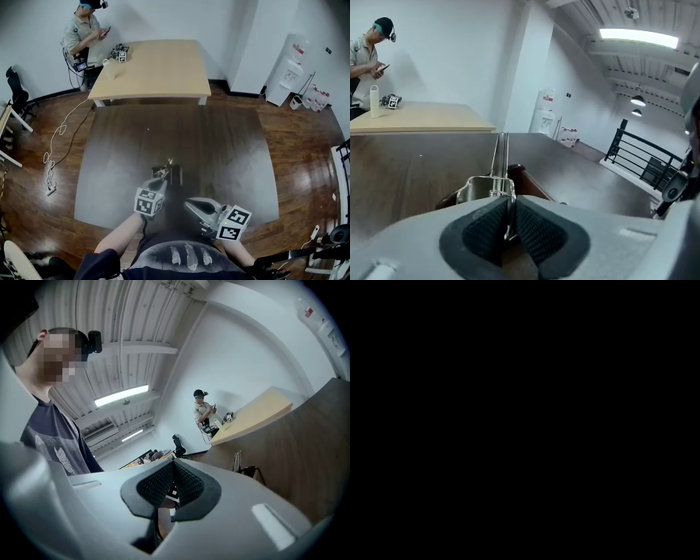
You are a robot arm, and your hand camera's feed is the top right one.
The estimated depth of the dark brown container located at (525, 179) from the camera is 0.186 metres.
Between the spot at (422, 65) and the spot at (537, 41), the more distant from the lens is the spot at (537, 41).
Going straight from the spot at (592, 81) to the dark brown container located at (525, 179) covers 4.105 metres.
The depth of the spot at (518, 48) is 1.371 metres.
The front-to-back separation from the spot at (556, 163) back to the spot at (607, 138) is 4.843 metres.
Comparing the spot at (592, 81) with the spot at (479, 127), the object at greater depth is the spot at (592, 81).
